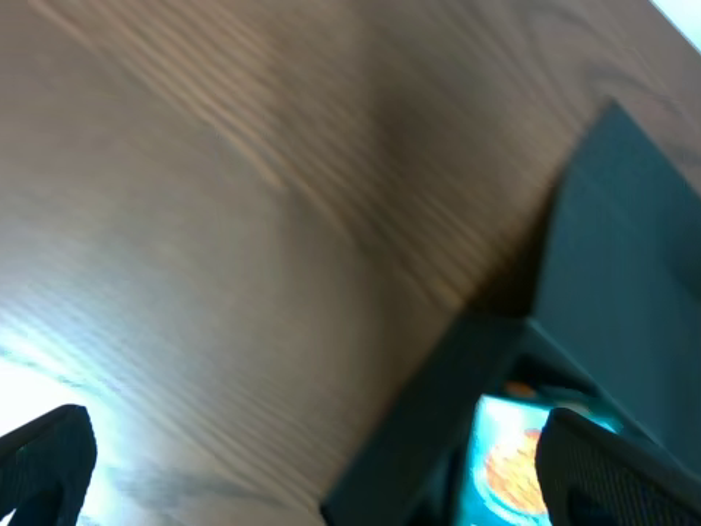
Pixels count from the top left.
Of the point at (x=679, y=200) and the point at (x=174, y=44), nearest the camera position is the point at (x=174, y=44).
From the look of it, the point at (x=184, y=151) is 12.4 in from the camera.
Relative to the point at (x=187, y=484), the point at (x=621, y=219) is further back by 4.3 in.
The z-distance from the camera to the point at (x=343, y=202) is 13.9 in.
From where the picture was taken, the point at (x=295, y=114) is about 13.4 in away.
Taking depth into account, the point at (x=295, y=114) and the point at (x=184, y=151) are 3.3 in apart.
